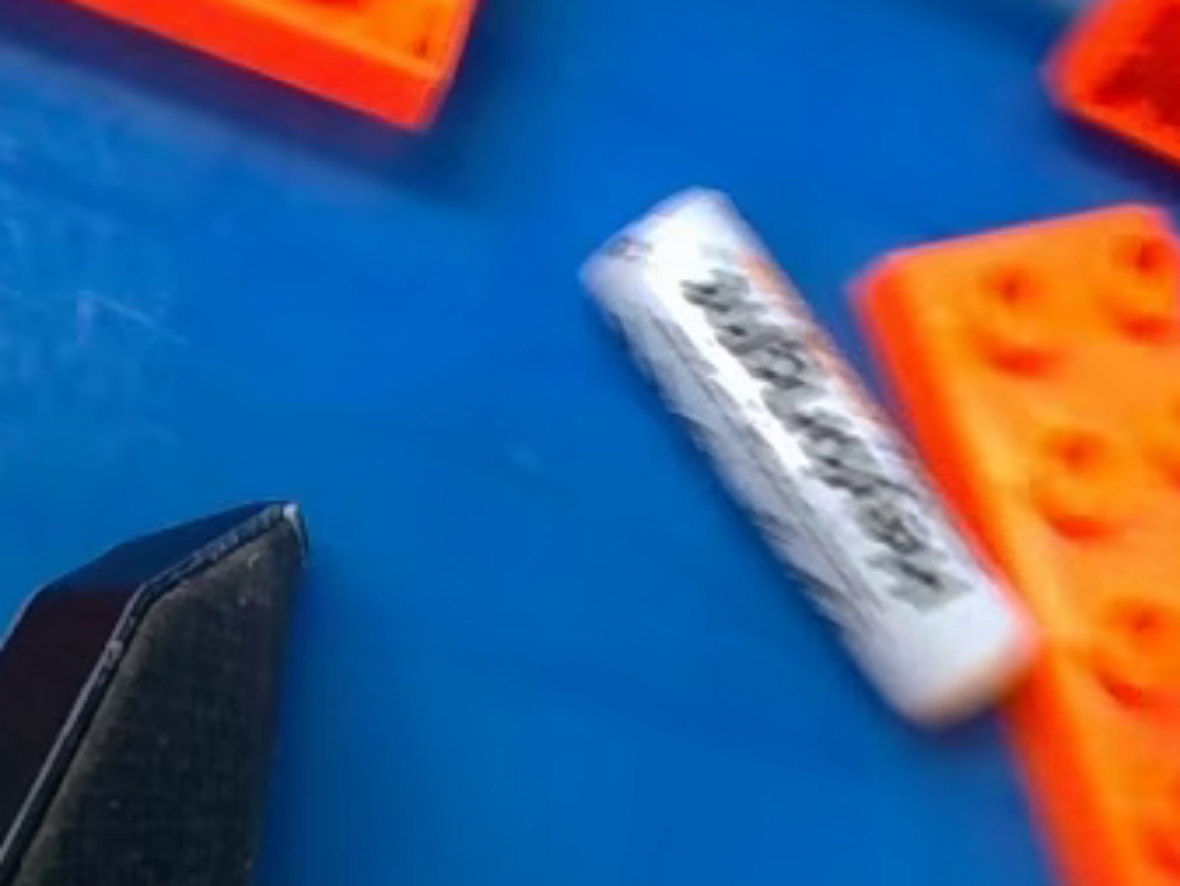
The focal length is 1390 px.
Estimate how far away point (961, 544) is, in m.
0.11
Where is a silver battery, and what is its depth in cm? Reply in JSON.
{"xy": [814, 453], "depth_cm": 10.9}
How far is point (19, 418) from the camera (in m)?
0.10
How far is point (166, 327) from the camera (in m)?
0.11
